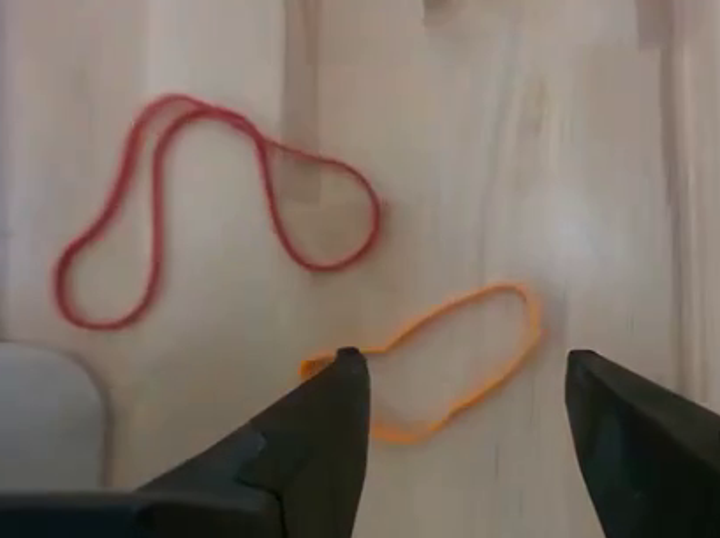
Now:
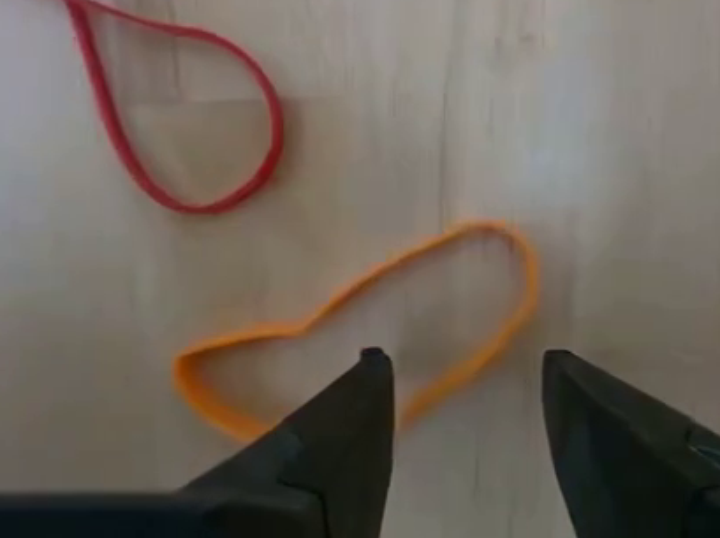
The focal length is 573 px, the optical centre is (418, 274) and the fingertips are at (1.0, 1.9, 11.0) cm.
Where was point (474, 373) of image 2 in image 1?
[494, 387]
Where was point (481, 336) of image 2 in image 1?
[500, 361]
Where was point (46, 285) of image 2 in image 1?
[220, 315]
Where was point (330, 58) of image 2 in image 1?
[412, 179]
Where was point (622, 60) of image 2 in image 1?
[597, 185]
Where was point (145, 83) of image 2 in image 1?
[296, 190]
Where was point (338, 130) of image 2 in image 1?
[414, 224]
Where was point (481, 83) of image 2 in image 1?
[506, 196]
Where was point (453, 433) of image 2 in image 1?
[477, 431]
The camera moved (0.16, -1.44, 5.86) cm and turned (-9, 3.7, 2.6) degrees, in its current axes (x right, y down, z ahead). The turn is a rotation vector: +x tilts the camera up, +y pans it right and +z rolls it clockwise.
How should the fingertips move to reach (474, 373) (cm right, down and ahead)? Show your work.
Same point in image 1: (494, 387)
Lens distortion: small
Corrected for the turn = (494, 387) rotated by (9, -3.7, -2.6) degrees = (458, 293)
Parallax in y = 293 - 373 = -80 px
Pixels from centre = 293 - 274 = 19 px
Depth = (focal length * move down - pixels from centre * move ahead) / parallax = (573 * (-1.44) - 19 * 5.86) / (-80) = (-825.12 - 111.34) / (-80) = -936.46 / (-80) = 11.7 cm
Right of the camera = (x - centre x) * depth / focal length = (474 - 418) * 11.7 / 573 = 1.1 cm
Down from the camera = (y - centre y) * depth / focal length = (373 - 274) * 11.7 / 573 = 2.0 cm
From the fingertips = (right, down, depth) - fingertips = (1.1, 2.0, 11.7) - (1.0, 1.9, 11.0) = (0.1, 0.1, 0.7) cm
Between the fingers? maybe
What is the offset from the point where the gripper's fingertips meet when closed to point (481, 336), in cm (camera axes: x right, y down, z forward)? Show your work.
Same point in image 1: (500, 361)
Lens distortion: small
Corrected for the turn = (500, 361) rotated by (9, -3.7, -2.6) degrees = (464, 267)
Parallax in y = 267 - 336 = -69 px
Pixels from centre = 267 - 274 = -7 px
Depth = (focal length * move down - pixels from centre * move ahead) / parallax = (573 * (-1.44) - (-7) * 5.86) / (-69) = (-825.12 - (-41.02)) / (-69) = -784.1 / (-69) = 11.4 cm
Right of the camera = (x - centre x) * depth / focal length = (481 - 418) * 11.4 / 573 = 1.3 cm
Down from the camera = (y - centre y) * depth / focal length = (336 - 274) * 11.4 / 573 = 1.2 cm
From the fingertips = (right, down, depth) - fingertips = (1.3, 1.2, 11.4) - (1.0, 1.9, 11.0) = (0.3, -0.7, 0.4) cm
Between the fingers? maybe
